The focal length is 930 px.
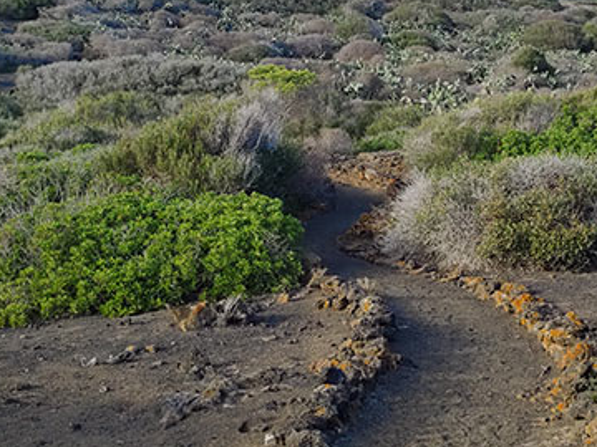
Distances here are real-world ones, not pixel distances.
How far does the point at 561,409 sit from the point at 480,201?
3.98 m

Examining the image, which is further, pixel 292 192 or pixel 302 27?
pixel 302 27

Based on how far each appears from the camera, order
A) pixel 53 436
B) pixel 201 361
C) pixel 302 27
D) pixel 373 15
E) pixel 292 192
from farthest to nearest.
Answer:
pixel 373 15 > pixel 302 27 > pixel 292 192 > pixel 201 361 > pixel 53 436

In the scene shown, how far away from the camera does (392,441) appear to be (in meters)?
4.88

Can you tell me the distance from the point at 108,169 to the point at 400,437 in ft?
23.2

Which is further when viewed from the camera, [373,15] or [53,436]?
[373,15]

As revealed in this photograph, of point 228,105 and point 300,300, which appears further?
point 228,105

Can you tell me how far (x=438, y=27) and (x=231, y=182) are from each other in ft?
113

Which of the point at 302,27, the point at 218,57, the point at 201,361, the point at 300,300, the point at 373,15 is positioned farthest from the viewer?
the point at 373,15

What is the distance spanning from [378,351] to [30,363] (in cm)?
236

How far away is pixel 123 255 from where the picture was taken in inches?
330

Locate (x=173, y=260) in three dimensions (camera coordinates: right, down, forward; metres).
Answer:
(-1.07, 0.32, 8.14)

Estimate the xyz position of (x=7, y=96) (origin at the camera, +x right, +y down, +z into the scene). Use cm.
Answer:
(-720, -316, 2385)

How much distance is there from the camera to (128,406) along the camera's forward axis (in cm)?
555

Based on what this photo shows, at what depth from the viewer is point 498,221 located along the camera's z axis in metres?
8.48

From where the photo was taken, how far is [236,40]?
36.5m

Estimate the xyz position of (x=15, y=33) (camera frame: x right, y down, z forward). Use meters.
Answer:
(-11.06, -7.48, 37.67)

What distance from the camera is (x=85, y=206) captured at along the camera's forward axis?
929cm

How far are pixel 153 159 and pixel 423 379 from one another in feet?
20.3

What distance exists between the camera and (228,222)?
345 inches

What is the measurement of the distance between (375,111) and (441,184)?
37.6 ft

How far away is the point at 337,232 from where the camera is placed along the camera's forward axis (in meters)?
11.2

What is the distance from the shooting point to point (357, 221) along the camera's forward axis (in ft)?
38.3
